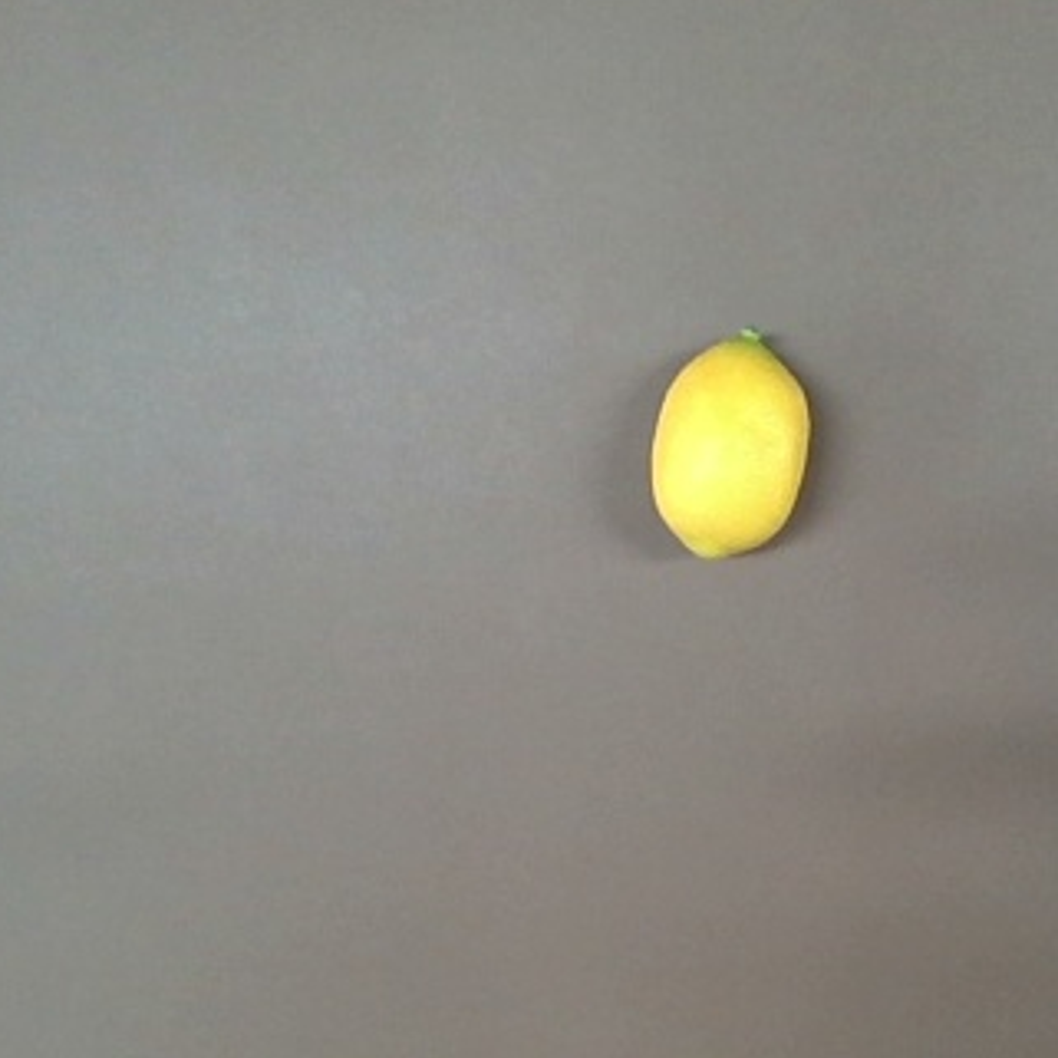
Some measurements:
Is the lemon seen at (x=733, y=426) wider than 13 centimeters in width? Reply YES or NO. NO
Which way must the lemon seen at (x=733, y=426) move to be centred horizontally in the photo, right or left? left
